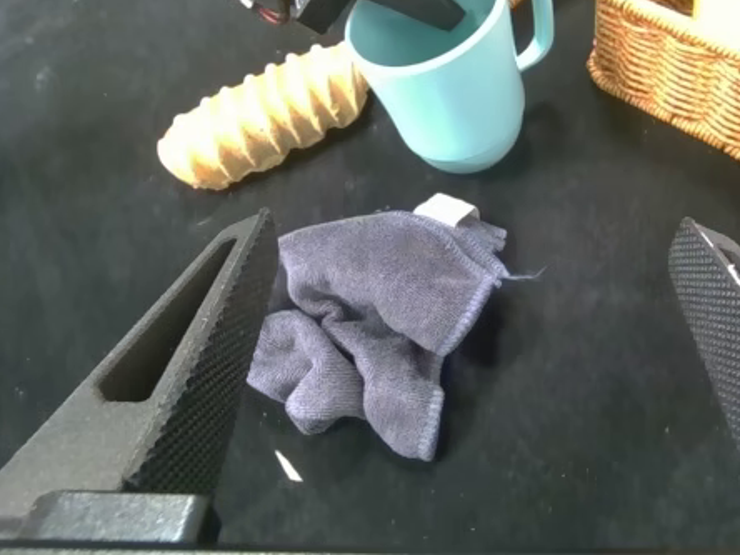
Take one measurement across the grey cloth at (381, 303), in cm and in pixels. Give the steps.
Physical span ≈ 9.7 cm
Edges: (355, 415), (403, 212)
Apparent span = √((403 − 355)² + (415 − 212)²) = 209 px
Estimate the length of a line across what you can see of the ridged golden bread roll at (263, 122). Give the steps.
Physical span ≈ 5.7 cm
Edges: (243, 83), (283, 160)
Apparent span = √((283 − 243)² + (160 − 83)²) = 87 px
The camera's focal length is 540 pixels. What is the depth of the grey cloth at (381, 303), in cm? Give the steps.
Depth = focal length × physical span ÷ apparent span = 540 × 9.7 ÷ 209 = 25.1 cm
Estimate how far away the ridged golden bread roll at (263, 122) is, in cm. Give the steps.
Depth = focal length × physical span ÷ apparent span = 540 × 5.7 ÷ 87 = 35.4 cm
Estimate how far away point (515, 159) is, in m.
0.32
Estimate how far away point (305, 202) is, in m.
0.34
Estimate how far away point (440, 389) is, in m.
0.26
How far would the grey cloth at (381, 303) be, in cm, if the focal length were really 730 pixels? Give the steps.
Depth = focal length × physical span ÷ apparent span = 730 × 9.7 ÷ 209 = 33.9 cm
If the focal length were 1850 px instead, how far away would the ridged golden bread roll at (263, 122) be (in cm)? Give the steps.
Depth = focal length × physical span ÷ apparent span = 1850 × 5.7 ÷ 87 = 121.2 cm
